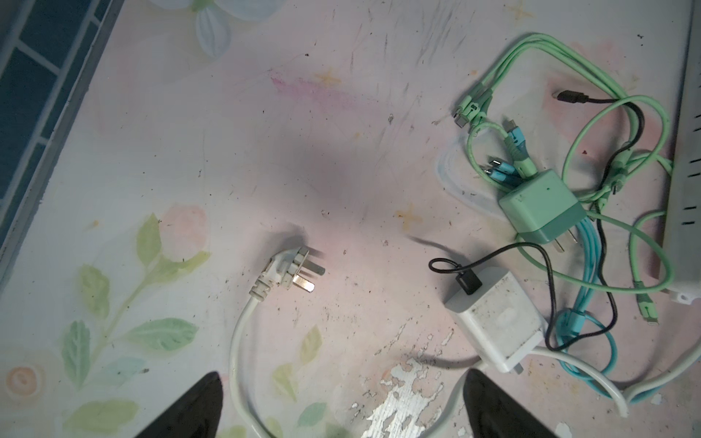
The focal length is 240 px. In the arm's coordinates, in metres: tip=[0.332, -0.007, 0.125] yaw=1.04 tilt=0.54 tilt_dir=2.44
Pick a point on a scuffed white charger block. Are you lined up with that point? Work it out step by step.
Scuffed white charger block: at (497, 318)
Where the gripper would land: (325, 312)
Gap right in the image ≈ 0.133 m
Gap up in the image ≈ -0.001 m
Image right, in the arm's axes = (cos(yaw), sin(yaw)) = (cos(1.04), sin(1.04)) = (0.506, 0.862)
Image up, in the arm's axes = (-sin(yaw), cos(yaw)) = (-0.862, 0.506)
Move = gap right × image right + gap up × image up = 0.133 × (0.506, 0.862) + (-0.001) × (-0.862, 0.506) = (0.068, 0.114) m
Goal = tip + move = (0.332, -0.007) + (0.068, 0.114) = (0.400, 0.107) m
Length of the move = √(0.068² + 0.114²) = 0.133 m
Lined up (within 0.02 m)? 0.133 ≥ 0.02, so no
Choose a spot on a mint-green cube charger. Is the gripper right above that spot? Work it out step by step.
Mint-green cube charger: at (539, 206)
Where the gripper would land: (325, 312)
Gap right in the image ≈ 0.173 m
Gap up in the image ≈ 0.082 m
Image right, in the arm's axes = (cos(yaw), sin(yaw)) = (cos(1.04), sin(1.04)) = (0.506, 0.862)
Image up, in the arm's axes = (-sin(yaw), cos(yaw)) = (-0.862, 0.506)
Move = gap right × image right + gap up × image up = 0.173 × (0.506, 0.862) + 0.082 × (-0.862, 0.506) = (0.017, 0.191) m
Goal = tip + move = (0.332, -0.007) + (0.017, 0.191) = (0.349, 0.184) m
Length of the move = √(0.017² + 0.191²) = 0.192 m
Lined up (within 0.02 m)? 0.192 ≥ 0.02, so no
